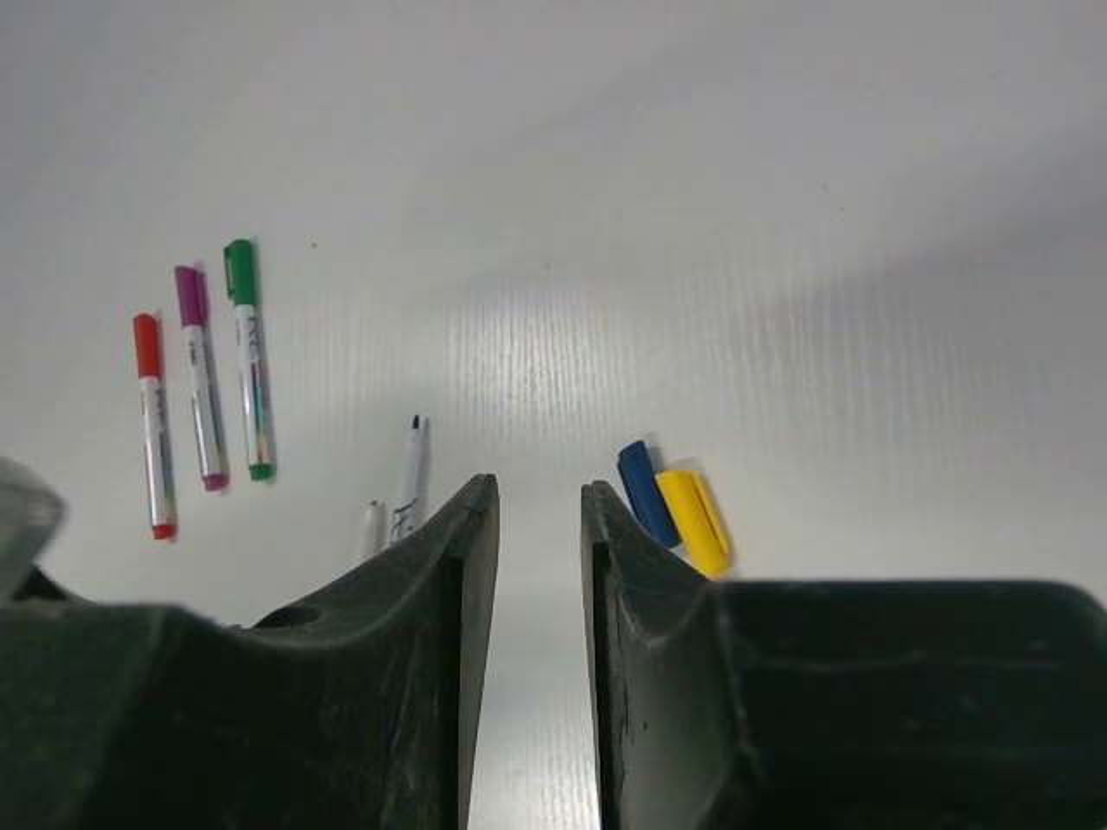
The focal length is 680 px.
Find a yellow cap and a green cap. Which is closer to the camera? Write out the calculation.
Yellow cap: at (682, 488), depth ≈ 25.2 cm
Green cap: at (239, 251), depth ≈ 38.6 cm
Depths: 25.2 < 38.6
Closer to the camera: yellow cap
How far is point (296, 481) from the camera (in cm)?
35.2
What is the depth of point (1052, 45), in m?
0.221
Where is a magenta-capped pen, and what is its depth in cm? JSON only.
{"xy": [191, 280], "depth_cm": 40.5}
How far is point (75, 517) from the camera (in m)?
0.440
